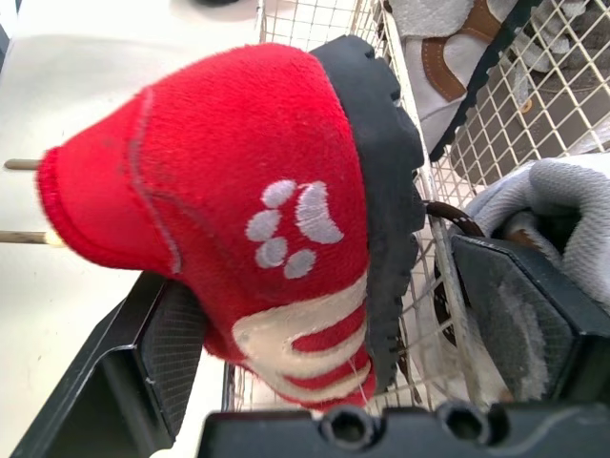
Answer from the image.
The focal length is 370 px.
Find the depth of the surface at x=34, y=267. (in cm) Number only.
23.8
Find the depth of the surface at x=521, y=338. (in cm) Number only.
7.1
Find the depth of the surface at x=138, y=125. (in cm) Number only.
6.2
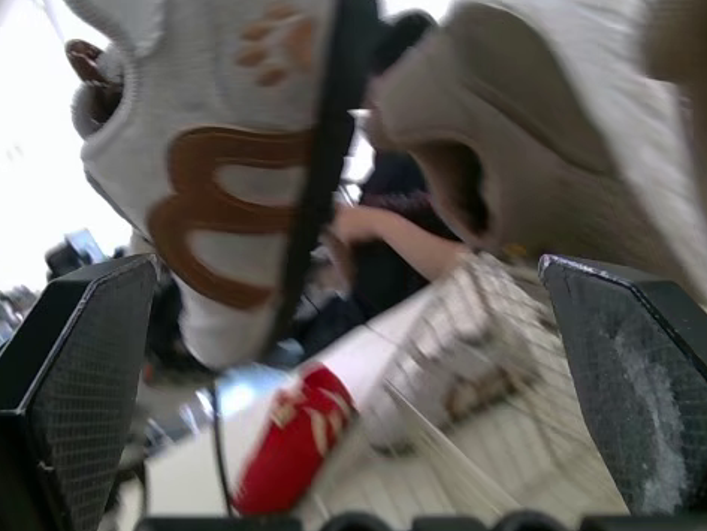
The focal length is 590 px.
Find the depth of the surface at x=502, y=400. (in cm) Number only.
50.5
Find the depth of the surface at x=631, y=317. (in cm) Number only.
8.1
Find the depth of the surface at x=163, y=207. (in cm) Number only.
17.7
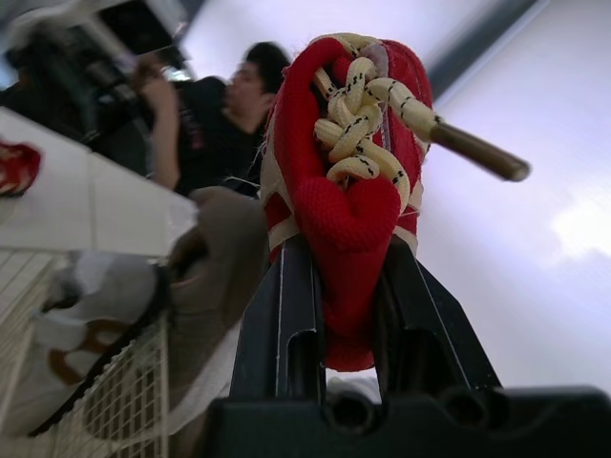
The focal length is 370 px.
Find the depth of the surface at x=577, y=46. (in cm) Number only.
101.6
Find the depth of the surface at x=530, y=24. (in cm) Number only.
109.4
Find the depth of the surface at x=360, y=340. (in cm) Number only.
8.1
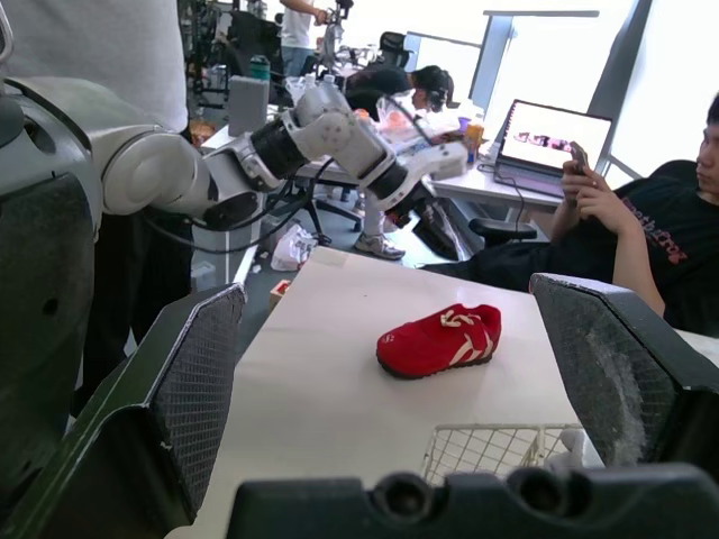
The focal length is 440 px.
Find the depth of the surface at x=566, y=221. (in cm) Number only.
105.2
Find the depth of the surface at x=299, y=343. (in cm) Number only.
53.2
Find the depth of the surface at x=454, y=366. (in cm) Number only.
51.9
